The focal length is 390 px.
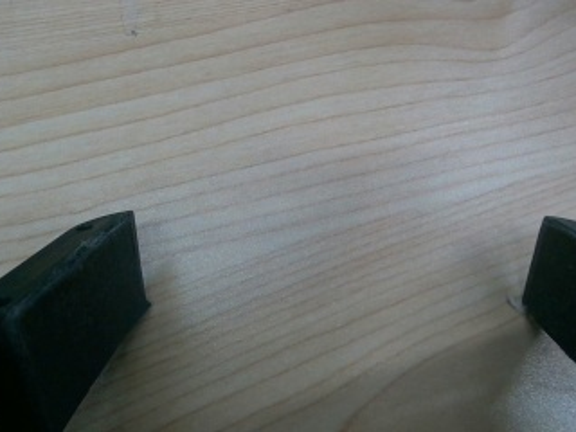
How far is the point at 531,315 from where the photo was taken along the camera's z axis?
0.311 feet

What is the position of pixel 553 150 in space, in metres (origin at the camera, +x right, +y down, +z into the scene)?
(0.080, -0.020, 0.115)

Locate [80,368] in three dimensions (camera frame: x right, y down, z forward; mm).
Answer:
(-34, 25, 65)

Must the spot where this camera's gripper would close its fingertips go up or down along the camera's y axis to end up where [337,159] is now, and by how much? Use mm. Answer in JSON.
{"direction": "up", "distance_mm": 24}

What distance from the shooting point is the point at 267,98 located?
124 millimetres

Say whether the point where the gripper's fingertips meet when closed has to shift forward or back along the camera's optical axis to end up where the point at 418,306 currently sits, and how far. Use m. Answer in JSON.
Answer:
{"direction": "back", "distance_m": 0.017}

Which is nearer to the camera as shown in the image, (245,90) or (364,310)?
(364,310)

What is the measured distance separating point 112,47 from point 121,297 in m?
0.10

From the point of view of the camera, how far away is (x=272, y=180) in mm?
112

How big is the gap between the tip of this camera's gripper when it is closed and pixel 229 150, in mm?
40

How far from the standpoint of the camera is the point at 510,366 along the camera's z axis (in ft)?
0.29

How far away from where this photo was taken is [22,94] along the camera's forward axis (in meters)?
0.12

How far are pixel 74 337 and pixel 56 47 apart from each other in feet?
0.37

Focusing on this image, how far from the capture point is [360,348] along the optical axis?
0.303 feet

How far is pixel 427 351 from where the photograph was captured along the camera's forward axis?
9.2 centimetres

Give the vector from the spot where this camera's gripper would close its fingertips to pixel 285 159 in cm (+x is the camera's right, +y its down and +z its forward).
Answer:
(-1.3, -2.4, 0.1)

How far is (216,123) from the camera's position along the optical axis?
120 millimetres

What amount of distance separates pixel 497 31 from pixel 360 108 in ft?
0.20

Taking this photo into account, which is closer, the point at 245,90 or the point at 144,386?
the point at 144,386

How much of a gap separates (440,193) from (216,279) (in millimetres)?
66

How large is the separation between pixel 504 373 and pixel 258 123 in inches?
3.68

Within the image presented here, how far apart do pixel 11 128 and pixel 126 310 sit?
3.15 inches

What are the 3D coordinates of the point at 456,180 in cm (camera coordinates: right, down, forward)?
(4.8, -1.0, 11.1)

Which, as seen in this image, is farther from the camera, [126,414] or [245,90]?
[245,90]

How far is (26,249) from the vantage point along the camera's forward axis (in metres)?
0.10
